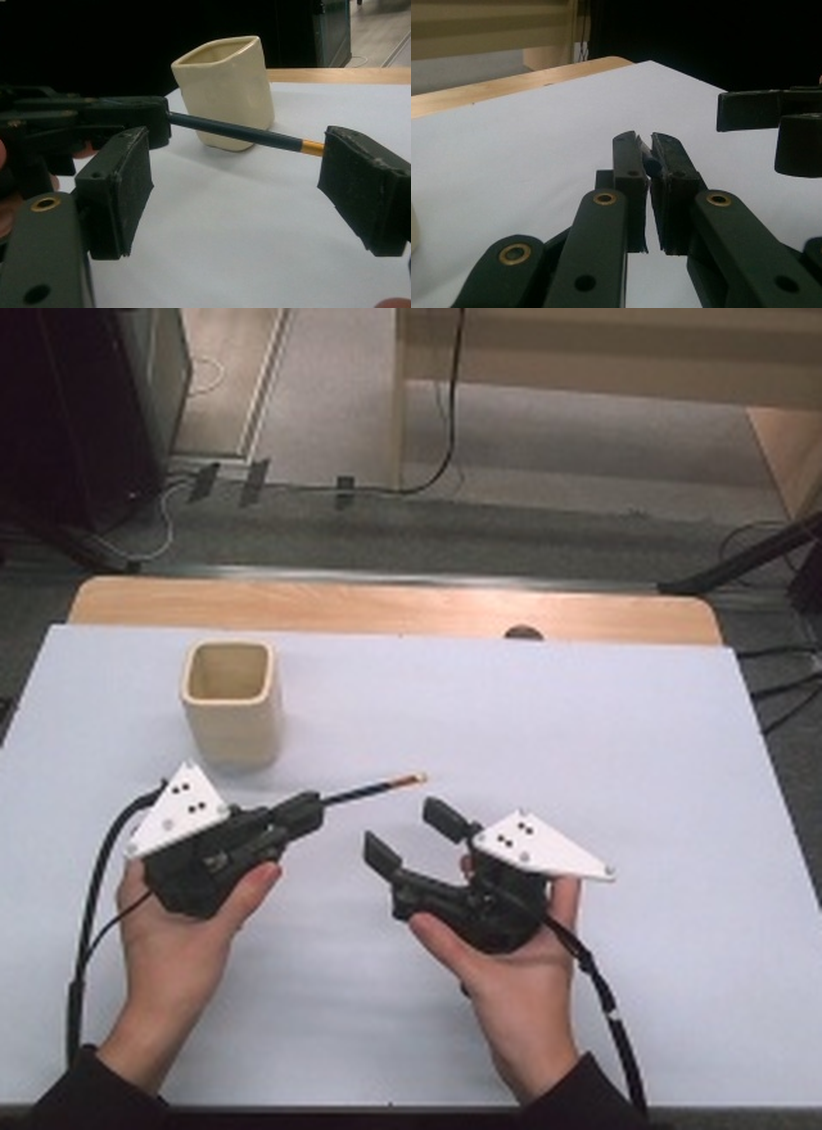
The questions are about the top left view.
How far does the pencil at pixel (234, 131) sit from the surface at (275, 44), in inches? about 51.8 inches
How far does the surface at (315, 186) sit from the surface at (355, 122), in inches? about 4.3 inches
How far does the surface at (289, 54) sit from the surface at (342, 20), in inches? about 25.3 inches
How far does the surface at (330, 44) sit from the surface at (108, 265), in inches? about 68.4 inches
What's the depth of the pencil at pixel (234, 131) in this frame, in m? about 0.153 metres
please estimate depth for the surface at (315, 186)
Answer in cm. about 24.5 centimetres
